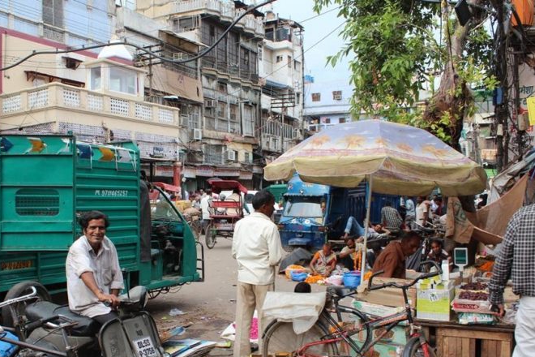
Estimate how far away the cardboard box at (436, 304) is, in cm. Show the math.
Edge pixels: (416, 304), (451, 304)
Physical size ≈ 29.3 cm
Size in the image = 451 - 416 = 35 px
Focal length ≈ 520 px
Depth = focal length * physical size / size in the image = 520 * 29.3 / 35 = 435.3 cm
